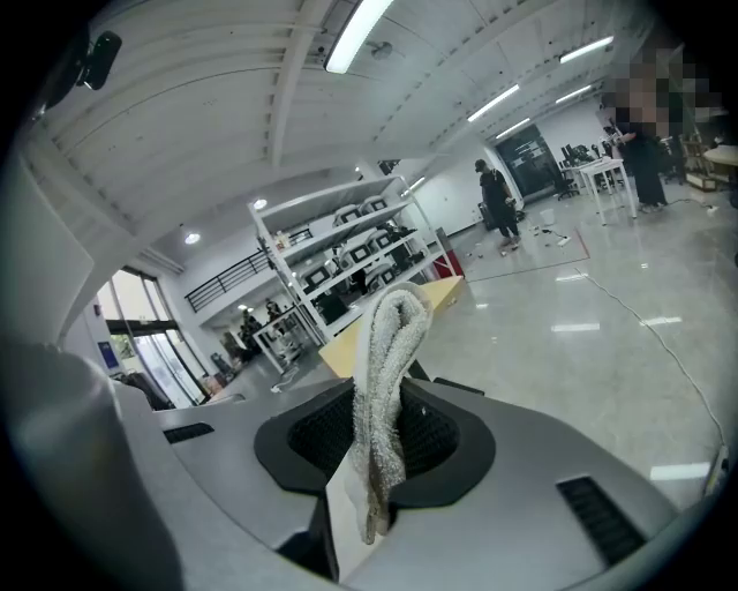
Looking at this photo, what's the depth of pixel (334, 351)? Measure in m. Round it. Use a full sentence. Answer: Pixel (334, 351) sits 0.76 m from the camera.
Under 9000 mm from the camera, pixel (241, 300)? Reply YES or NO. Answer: YES
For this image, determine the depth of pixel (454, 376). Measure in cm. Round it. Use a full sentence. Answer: Along the camera's viewing axis, pixel (454, 376) is 113 cm out.
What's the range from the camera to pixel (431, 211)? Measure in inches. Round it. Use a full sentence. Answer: Along the camera's viewing axis, pixel (431, 211) is 213 in out.
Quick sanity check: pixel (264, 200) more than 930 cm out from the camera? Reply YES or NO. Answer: NO
